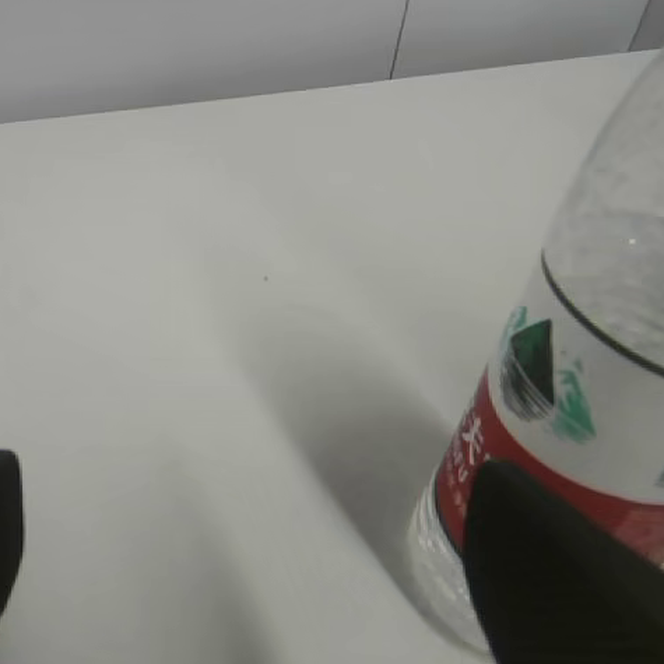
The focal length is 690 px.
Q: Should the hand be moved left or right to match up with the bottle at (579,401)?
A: Right.
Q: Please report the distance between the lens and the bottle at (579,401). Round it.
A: 6 in.
